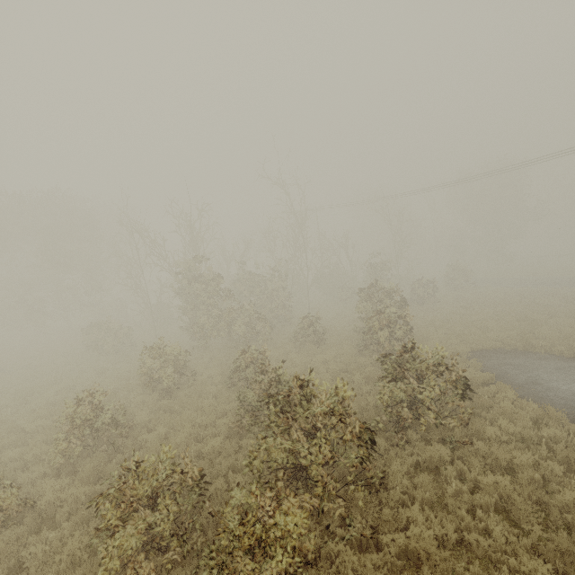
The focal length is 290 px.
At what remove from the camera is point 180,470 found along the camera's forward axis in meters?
5.46

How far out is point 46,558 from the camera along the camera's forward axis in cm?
601

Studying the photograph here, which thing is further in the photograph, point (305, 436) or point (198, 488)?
point (305, 436)

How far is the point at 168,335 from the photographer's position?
24203mm

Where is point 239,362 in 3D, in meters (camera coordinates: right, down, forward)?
(-2.01, 3.14, 12.02)

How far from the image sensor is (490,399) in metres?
9.45

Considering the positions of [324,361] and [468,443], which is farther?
[324,361]

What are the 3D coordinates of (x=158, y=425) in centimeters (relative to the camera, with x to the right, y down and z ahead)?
(-472, 505, 1053)

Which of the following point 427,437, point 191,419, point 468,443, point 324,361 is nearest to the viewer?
point 468,443

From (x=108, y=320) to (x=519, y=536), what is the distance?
23888mm

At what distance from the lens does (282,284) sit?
75.1 ft

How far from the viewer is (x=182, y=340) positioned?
2231cm

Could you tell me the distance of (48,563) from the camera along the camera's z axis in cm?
582

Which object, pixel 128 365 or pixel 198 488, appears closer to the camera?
pixel 198 488

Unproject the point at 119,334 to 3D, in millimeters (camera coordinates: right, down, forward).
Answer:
(-12094, 3386, 20641)

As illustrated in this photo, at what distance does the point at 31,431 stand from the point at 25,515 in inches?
204

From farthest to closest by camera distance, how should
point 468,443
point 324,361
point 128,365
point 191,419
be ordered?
point 128,365 > point 324,361 > point 191,419 > point 468,443

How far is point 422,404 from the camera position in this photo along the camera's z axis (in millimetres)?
7801

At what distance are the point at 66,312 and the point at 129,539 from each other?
110ft

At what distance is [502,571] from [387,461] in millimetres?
2833
